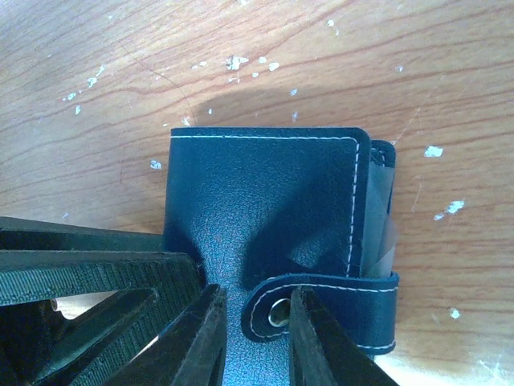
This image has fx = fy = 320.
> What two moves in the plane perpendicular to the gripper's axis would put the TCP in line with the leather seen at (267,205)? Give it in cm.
The alignment correction needed for the leather seen at (267,205) in the gripper frame is 0.2cm to the right and 2.4cm up.
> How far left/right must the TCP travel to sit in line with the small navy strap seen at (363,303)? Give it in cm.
Roughly 2.8cm to the right for the small navy strap seen at (363,303).
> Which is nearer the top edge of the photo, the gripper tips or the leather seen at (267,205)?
The leather seen at (267,205) is closer to the top edge than the gripper tips.
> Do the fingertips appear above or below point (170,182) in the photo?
The fingertips appear below point (170,182) in the photo.
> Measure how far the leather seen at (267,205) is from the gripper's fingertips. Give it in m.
That's about 0.028m.
